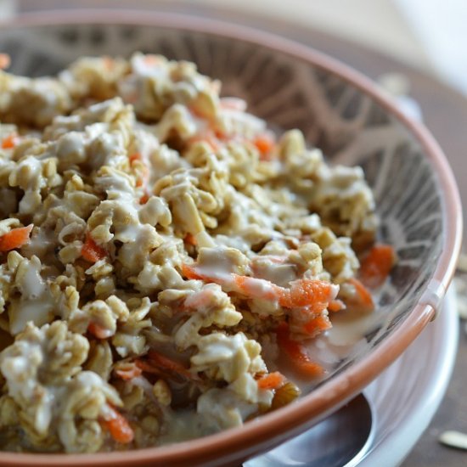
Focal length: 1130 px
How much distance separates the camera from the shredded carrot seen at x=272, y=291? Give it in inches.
12 inches.
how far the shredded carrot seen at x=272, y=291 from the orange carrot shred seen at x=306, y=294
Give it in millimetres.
10 millimetres.
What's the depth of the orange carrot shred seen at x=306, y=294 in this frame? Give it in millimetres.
298 millimetres.
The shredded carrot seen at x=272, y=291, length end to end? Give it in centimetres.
4 centimetres.
